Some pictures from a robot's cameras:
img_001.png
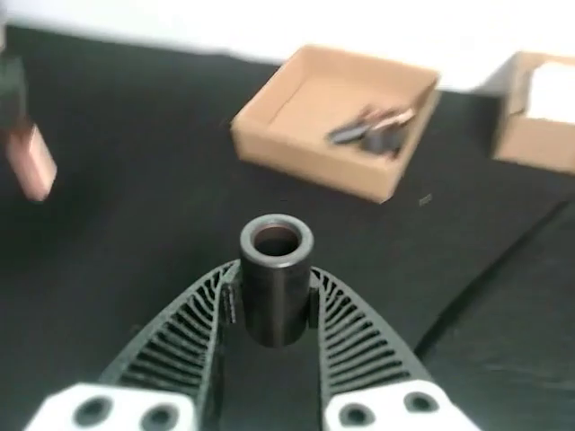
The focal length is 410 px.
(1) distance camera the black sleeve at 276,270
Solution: around 10.3 centimeters
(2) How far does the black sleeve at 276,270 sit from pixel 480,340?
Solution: around 22.6 centimeters
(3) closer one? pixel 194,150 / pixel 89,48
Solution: pixel 194,150
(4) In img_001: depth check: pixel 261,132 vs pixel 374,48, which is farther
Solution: pixel 374,48
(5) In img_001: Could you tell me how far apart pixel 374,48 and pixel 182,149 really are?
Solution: around 23.9 centimeters
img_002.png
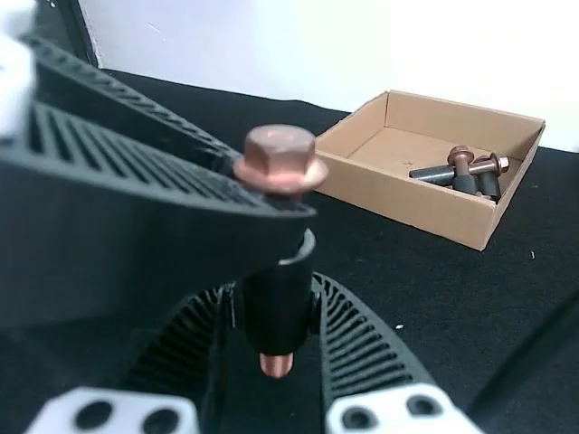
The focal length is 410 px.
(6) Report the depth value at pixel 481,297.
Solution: around 25.0 centimeters
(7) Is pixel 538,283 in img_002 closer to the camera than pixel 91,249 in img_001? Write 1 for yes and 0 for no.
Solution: 1
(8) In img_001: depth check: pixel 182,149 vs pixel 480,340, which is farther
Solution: pixel 182,149
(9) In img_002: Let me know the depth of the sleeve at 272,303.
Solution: around 11.1 centimeters
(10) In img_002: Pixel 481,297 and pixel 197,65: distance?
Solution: around 47.5 centimeters
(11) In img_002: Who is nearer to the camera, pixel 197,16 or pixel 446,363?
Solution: pixel 446,363
